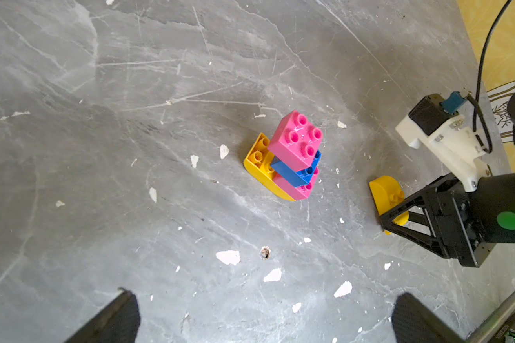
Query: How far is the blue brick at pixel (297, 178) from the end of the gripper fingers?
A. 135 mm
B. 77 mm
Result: A
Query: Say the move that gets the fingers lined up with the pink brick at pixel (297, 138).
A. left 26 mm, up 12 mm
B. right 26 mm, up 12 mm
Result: B
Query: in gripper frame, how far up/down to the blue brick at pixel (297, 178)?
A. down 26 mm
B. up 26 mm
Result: A
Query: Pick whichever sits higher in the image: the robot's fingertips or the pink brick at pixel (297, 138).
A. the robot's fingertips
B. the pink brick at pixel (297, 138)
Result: B
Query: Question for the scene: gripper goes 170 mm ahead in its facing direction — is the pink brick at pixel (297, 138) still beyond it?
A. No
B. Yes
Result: A
